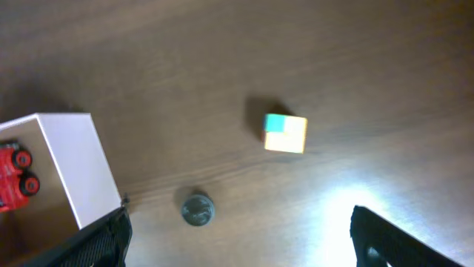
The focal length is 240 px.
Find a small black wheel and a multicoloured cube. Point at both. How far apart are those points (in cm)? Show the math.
Small black wheel: pixel (28, 181), depth ≈ 37.4 cm
Multicoloured cube: pixel (285, 127), depth ≈ 33.5 cm
Difference across the image ≈ 40.4 cm
Depth difference = 37.4 − 33.5 = 3.9 cm
Distance = √(difference across the image² + depth difference²) = √(40.4² + 3.9²) = 40.6 cm
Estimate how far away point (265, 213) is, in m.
0.397
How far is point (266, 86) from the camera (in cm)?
38.0
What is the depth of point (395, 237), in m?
0.069
